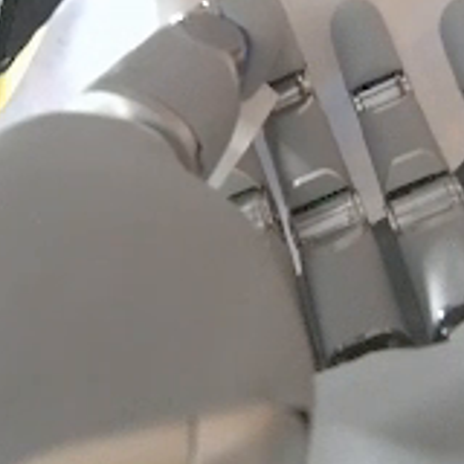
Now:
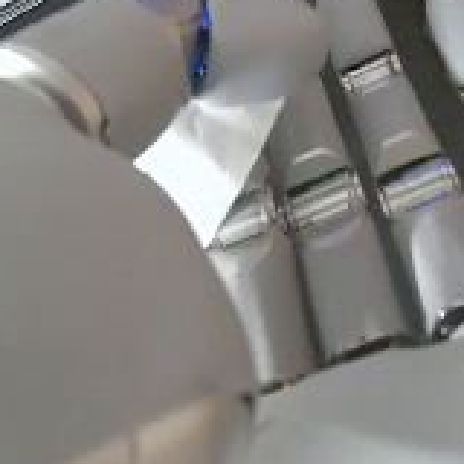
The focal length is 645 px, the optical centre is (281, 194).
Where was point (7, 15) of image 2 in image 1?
out of view
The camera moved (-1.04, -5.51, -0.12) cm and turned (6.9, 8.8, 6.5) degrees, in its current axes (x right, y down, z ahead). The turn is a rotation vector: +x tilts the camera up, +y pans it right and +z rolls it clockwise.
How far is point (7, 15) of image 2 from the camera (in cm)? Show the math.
Same point in image 1: out of view, so can't triangulate
Depth ≈ 97.6 cm
